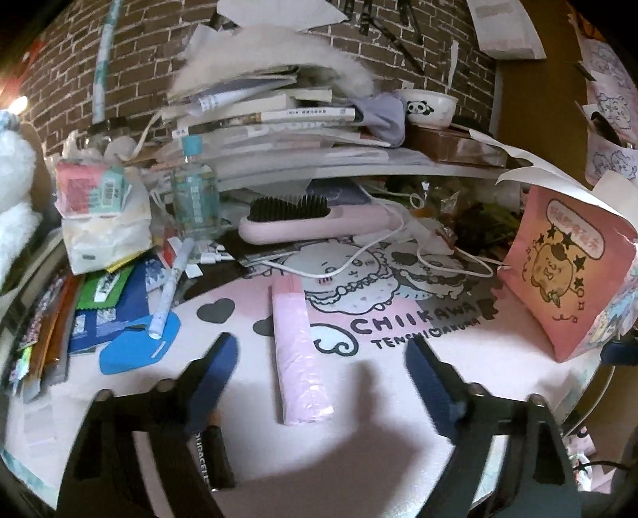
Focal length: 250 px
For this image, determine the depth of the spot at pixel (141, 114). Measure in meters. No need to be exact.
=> roughly 0.40 meters
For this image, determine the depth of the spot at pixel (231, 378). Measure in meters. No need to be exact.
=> roughly 0.13 meters
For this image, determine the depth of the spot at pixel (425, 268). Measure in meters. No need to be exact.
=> roughly 0.24 meters
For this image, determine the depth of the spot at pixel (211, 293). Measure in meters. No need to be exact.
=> roughly 0.18 meters
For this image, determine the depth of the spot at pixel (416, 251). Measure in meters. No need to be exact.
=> roughly 0.26 meters
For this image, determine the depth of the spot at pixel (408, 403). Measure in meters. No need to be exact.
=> roughly 0.12 meters
